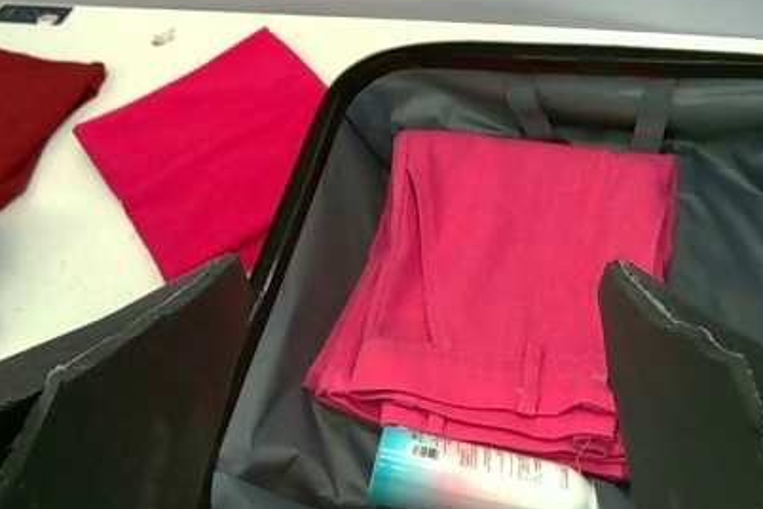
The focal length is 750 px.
- Looking at the image, how far left or right of the fingertips is the pink cloth at [465, 337]? Reply in plain English.
- The TCP must translate sideways to align with the pink cloth at [465, 337], by 1.4 cm to the right.
- How far apart are the jaw tips and the white bottle? Reply in plain English.
- Distance from the claw tips to the white bottle is estimated at 31.4 cm.
- By how much should the gripper move forward to bring its tips level with the pink cloth at [465, 337]? Reply in plain English.
- Counting only the direction the gripper points, the pink cloth at [465, 337] is ahead of the jaw tips by 16.4 cm.
